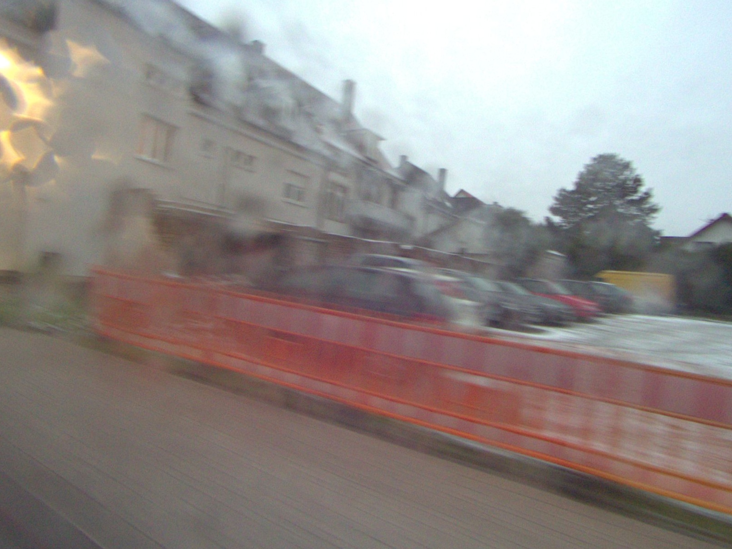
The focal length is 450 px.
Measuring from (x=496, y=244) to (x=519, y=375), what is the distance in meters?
21.4

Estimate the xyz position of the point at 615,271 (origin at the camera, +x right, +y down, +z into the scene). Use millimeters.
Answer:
(16007, -212, 28675)

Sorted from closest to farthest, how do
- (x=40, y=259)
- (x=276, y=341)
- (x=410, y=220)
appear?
(x=276, y=341), (x=40, y=259), (x=410, y=220)

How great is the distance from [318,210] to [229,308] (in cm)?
1723

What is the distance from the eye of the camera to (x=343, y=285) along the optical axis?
4.74 meters

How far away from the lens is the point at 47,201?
12.7 meters

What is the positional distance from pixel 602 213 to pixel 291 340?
156 feet

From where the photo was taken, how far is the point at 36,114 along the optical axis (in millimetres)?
12605

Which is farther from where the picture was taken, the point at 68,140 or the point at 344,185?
the point at 344,185

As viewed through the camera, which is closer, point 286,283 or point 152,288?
point 286,283

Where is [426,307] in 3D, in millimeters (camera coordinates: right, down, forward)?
(823, 432, 6122)

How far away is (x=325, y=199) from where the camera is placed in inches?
890

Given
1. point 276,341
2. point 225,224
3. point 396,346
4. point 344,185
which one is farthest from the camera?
point 344,185

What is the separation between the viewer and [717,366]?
1019 centimetres

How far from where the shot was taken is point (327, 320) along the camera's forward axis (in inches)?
187

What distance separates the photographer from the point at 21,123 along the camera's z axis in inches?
498

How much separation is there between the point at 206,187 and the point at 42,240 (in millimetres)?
5912

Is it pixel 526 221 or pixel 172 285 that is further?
pixel 526 221

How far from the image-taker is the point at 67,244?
13244 mm

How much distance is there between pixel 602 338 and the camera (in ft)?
42.7

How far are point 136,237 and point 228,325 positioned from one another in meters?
4.94

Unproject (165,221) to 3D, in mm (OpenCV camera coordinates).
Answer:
(-3805, -965, 8684)

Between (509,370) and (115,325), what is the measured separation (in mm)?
5236
